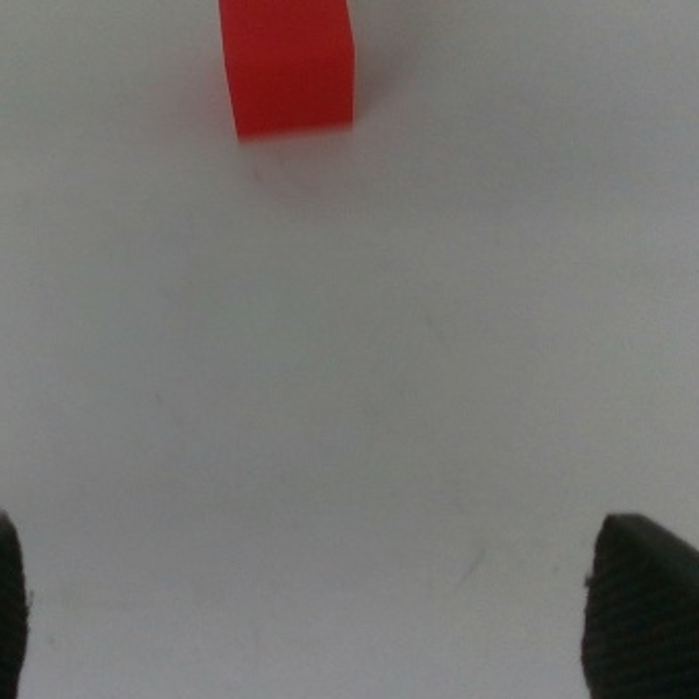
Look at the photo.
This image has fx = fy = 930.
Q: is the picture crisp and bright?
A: not really, it's a bit soft and grainy with dull, greyish lighting.
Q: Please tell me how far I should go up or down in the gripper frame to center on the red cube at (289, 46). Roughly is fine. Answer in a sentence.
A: The end-effector-frame vertical offset from the gripper line to the red cube at (289, 46) comes out to 2 in up.
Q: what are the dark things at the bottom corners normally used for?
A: they look like gripper fingers, which are used for grabbing and holding objects.
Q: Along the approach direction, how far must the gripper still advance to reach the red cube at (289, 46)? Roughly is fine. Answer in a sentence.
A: Along the tool axis, the red cube at (289, 46) sits beyond the tool tip by 10 in.
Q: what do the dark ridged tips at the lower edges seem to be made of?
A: they look like black plastic or rubber, though it's hard to be certain.
